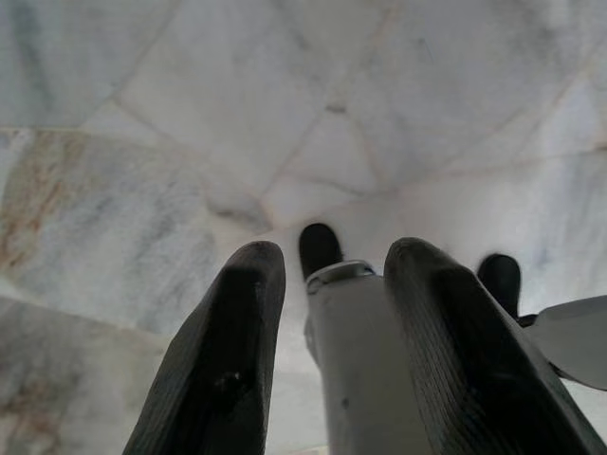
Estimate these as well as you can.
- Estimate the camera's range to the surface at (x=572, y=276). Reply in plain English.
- Looking through the camera, the surface at (x=572, y=276) is about 643 mm away.
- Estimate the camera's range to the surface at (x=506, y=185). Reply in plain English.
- Looking through the camera, the surface at (x=506, y=185) is about 645 mm away.
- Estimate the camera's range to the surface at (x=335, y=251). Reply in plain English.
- Looking through the camera, the surface at (x=335, y=251) is about 654 mm away.
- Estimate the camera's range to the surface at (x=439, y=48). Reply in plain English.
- Looking through the camera, the surface at (x=439, y=48) is about 647 mm away.
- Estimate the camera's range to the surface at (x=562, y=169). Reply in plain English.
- Looking through the camera, the surface at (x=562, y=169) is about 641 mm away.
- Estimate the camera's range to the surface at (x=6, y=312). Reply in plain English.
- Looking through the camera, the surface at (x=6, y=312) is about 700 mm away.
